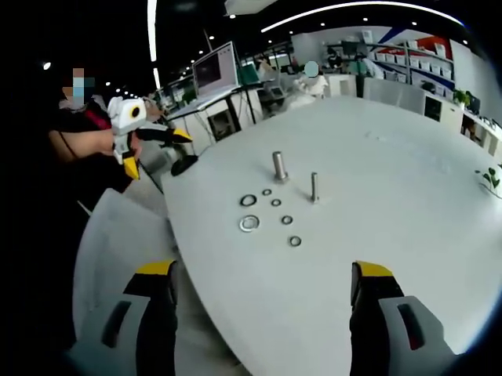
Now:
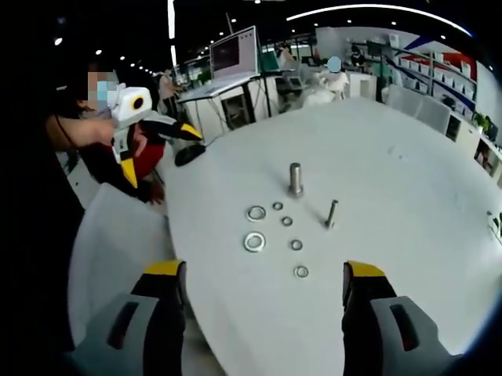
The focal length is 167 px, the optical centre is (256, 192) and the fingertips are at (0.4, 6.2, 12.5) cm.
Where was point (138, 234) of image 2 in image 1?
[142, 234]
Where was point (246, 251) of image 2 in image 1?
[241, 232]
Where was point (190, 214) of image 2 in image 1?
[189, 212]
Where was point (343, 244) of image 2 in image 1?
[330, 214]
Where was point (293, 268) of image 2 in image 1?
[286, 239]
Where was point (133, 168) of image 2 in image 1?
[135, 165]
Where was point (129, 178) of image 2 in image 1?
[131, 175]
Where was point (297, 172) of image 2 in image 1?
[280, 159]
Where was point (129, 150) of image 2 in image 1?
[129, 151]
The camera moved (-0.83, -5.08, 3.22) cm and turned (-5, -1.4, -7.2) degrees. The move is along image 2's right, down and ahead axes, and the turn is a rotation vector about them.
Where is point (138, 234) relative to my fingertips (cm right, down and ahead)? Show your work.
Same point in image 1: (142, 234)
Lens distortion: too large to triangulate
Estimated depth ≈ 25.3 cm
Right of the camera ≈ -22.7 cm
Down from the camera ≈ 8.1 cm
Offset = (right, down, depth) - fingertips = (-22.7, 8.1, 25.3) - (0.4, 6.2, 12.5) = (-23.1, 1.9, 12.8) cm
Would the fingertips close on that exact spot? no
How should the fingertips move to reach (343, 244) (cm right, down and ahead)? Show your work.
Same point in image 1: (330, 214)
Lens distortion: too large to triangulate
Estimated depth ≈ 22.0 cm
Right of the camera ≈ 13.2 cm
Down from the camera ≈ 8.0 cm
Offset = (right, down, depth) - fingertips = (13.2, 8.0, 22.0) - (0.4, 6.2, 12.5) = (12.8, 1.8, 9.5) cm
Would the fingertips close on that exact spot? no
